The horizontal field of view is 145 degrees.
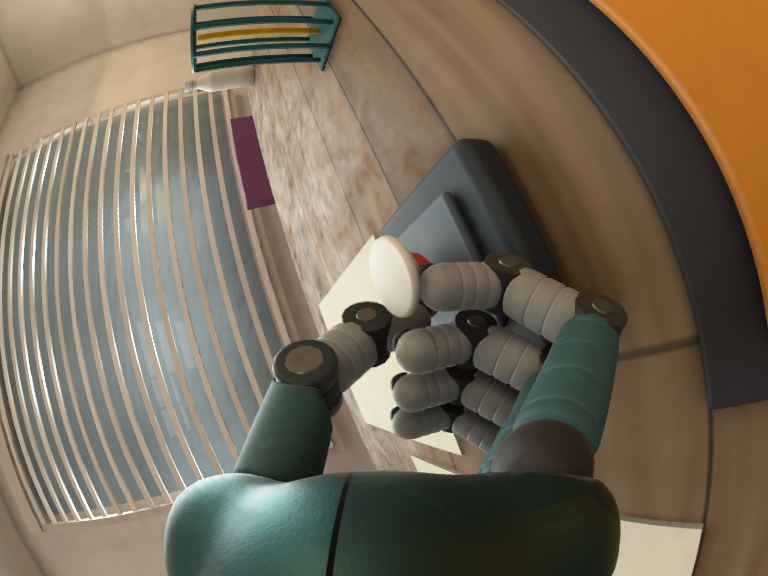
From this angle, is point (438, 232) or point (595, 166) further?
point (438, 232)

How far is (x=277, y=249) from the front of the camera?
133.4 cm

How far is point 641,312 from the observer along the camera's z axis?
0.310 ft

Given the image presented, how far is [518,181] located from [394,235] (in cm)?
8.8

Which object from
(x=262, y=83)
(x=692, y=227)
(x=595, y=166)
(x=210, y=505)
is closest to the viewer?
(x=210, y=505)

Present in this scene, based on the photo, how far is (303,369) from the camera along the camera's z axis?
9.4 cm

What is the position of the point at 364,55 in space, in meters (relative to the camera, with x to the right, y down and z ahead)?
(-0.016, -0.196, 0.204)

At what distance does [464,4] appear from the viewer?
11.2 cm

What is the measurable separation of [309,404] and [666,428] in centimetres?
15.5

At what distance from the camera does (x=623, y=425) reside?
0.353 feet

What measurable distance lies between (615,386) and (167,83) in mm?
2395

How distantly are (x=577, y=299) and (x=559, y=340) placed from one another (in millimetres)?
17

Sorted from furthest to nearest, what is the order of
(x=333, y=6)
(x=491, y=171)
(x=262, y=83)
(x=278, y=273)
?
(x=278, y=273)
(x=262, y=83)
(x=333, y=6)
(x=491, y=171)

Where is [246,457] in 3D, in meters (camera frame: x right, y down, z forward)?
(-0.036, 0.045, 0.066)

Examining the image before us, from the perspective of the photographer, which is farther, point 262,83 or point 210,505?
point 262,83

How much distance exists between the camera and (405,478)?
3.6 centimetres

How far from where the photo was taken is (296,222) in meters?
0.521

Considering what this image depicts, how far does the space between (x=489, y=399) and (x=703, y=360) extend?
0.298 ft

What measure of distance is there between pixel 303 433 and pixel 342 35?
318 mm

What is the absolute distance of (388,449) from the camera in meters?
0.441

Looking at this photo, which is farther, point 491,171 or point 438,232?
point 438,232

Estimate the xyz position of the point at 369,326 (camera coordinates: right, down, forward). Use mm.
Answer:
(-6, 15, 117)

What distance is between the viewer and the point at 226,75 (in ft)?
1.753
